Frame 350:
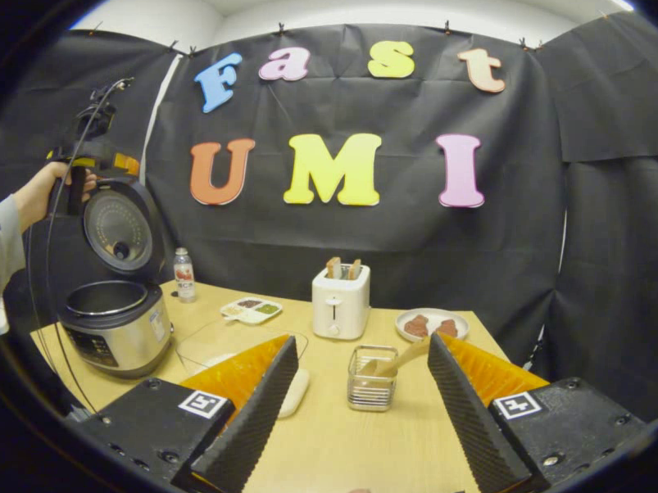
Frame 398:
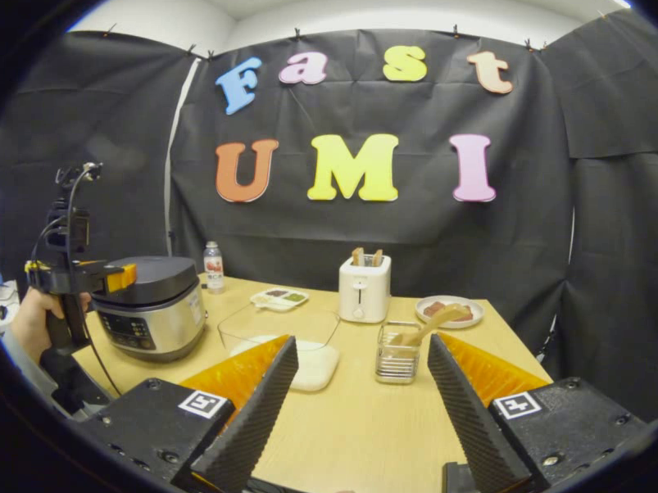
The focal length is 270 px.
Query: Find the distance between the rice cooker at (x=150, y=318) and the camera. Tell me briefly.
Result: I'd estimate 14.4in.
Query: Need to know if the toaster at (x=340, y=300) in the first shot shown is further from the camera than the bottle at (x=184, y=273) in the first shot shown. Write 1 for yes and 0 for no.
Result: 0
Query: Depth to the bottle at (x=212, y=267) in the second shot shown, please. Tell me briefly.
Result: 31.7in or so.
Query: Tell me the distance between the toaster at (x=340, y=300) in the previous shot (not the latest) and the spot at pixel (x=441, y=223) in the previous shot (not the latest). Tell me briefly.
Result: It's about 18.8in.
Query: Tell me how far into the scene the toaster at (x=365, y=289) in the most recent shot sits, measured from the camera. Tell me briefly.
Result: Depth: 25.0in.
